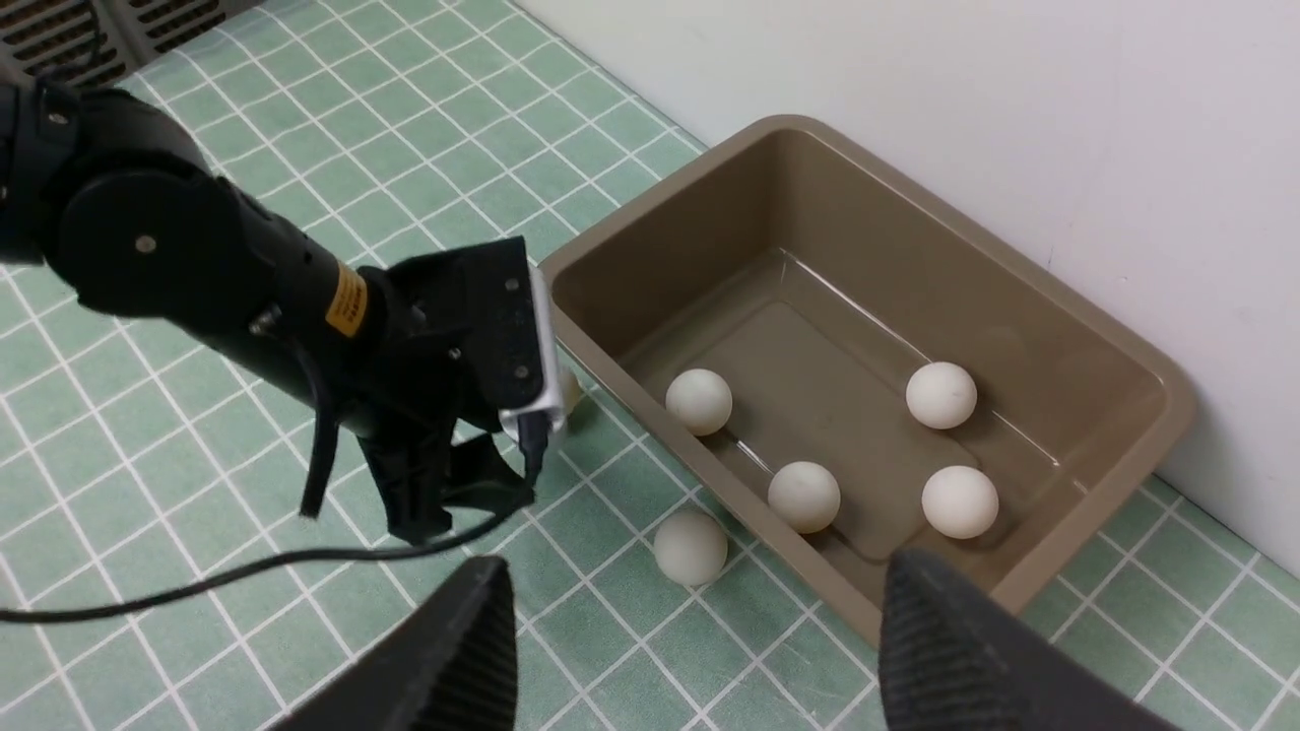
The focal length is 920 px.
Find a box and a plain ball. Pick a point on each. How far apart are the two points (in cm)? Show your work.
Box: pixel (787, 272), depth: about 62.8 cm
Plain ball: pixel (959, 495), depth: about 49.9 cm
Difference across the image: about 15.6 cm
Depth difference = 62.8 - 49.9 = 12.9 cm
Total distance = sqrt(difference across the image^2 + depth difference^2) = sqrt(15.6^2 + 12.9^2) = 20.2 cm
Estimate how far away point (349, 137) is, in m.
0.703
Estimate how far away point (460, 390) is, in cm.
40.9
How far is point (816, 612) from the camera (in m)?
0.500
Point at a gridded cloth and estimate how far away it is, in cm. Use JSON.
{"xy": [408, 118], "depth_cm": 71.5}
